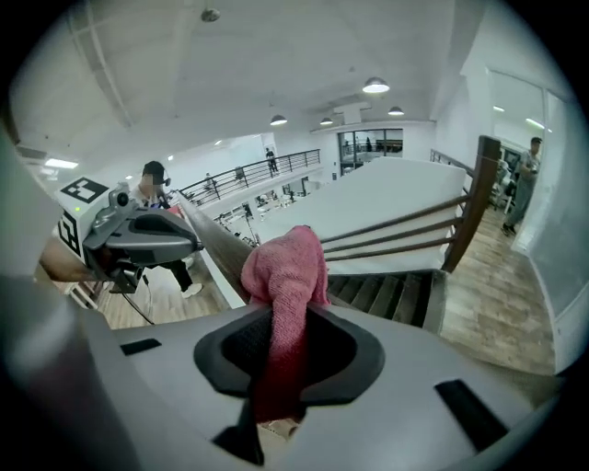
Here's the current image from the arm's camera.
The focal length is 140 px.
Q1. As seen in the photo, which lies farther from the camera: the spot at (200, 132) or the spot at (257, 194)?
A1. spot at (257, 194)

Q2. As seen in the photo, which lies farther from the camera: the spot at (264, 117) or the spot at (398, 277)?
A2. spot at (264, 117)

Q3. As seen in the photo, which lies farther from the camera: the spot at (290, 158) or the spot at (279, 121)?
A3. spot at (290, 158)

